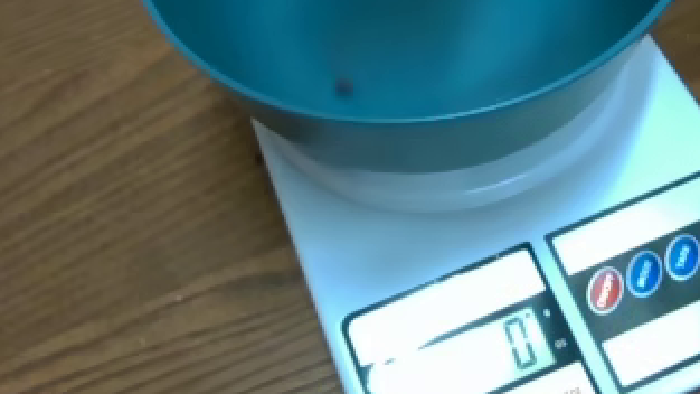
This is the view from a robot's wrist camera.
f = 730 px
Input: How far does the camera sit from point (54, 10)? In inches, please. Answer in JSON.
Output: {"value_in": 13.9}
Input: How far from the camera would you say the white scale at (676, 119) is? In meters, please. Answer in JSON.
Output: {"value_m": 0.246}
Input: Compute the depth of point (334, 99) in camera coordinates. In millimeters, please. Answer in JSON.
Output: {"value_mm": 262}
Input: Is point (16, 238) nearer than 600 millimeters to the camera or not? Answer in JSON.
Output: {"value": true}
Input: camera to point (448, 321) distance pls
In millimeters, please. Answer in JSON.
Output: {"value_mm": 232}
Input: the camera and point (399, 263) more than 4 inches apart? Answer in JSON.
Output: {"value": true}
